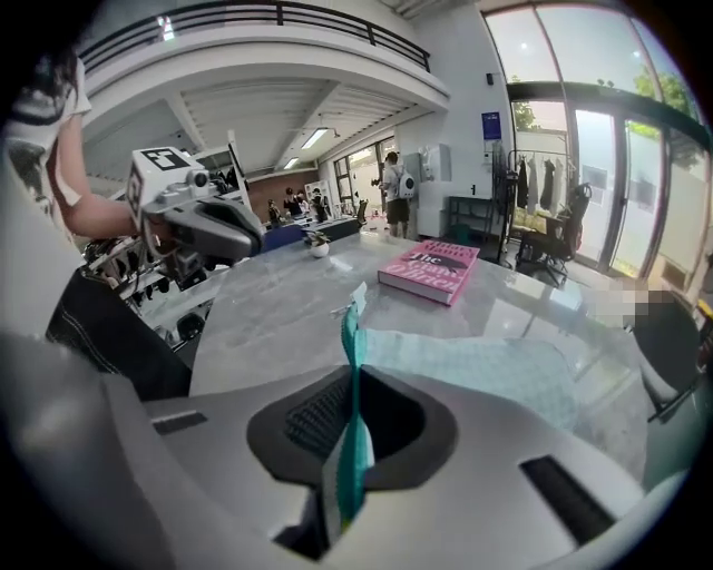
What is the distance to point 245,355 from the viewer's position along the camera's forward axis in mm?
234

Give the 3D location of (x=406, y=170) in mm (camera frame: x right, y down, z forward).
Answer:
(897, -2009, 2651)

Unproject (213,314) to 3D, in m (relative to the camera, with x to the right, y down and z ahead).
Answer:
(-0.371, 0.085, 0.354)

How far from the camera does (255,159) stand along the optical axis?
357.6 centimetres

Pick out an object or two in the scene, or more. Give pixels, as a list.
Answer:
- green strip [352, 334]

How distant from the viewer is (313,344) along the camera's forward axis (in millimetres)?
244

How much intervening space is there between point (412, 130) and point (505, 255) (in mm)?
2918

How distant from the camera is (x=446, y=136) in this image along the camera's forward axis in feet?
7.179

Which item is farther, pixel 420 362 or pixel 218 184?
pixel 218 184

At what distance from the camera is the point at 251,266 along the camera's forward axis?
631 mm

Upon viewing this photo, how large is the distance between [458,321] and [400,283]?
0.430 ft

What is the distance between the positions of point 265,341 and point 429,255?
39.5 centimetres

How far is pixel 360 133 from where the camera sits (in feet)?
11.562

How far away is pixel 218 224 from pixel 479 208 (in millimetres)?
3248

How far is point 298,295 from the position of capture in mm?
375

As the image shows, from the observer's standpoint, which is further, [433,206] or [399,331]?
[433,206]

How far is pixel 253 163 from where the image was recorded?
3751mm

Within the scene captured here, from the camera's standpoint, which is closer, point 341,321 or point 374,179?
point 341,321
